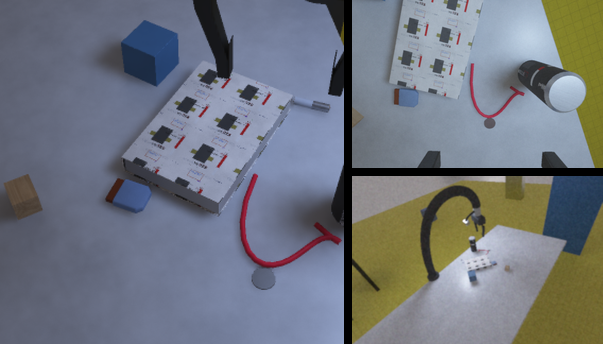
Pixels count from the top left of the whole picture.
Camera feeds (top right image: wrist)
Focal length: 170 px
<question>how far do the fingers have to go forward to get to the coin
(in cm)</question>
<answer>Around 20.3 cm</answer>
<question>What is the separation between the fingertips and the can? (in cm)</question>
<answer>Around 11.4 cm</answer>
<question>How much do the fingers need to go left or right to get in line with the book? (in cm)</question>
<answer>Left by 8.7 cm</answer>
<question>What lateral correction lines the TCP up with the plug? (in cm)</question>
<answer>Left by 15.2 cm</answer>
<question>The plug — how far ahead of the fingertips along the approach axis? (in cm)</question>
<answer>Around 18.7 cm</answer>
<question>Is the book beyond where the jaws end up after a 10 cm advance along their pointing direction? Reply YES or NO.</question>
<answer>YES</answer>
